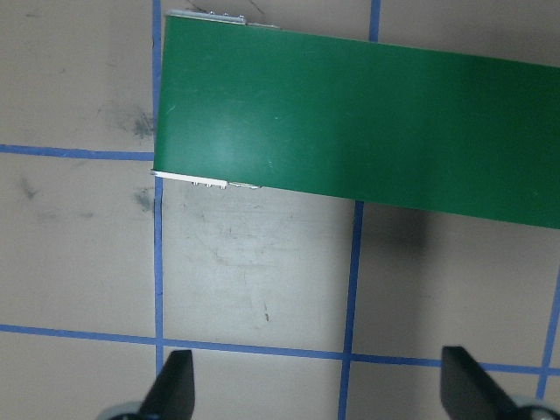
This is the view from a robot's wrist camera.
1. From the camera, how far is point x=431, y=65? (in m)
Approximately 0.384 m.
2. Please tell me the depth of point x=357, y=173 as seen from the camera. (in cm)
That's 40.1 cm.
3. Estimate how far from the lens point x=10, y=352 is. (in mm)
About 542 mm.
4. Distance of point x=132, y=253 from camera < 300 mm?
No
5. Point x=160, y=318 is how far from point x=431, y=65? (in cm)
The distance is about 42.8 cm.
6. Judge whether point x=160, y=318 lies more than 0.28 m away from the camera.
Yes
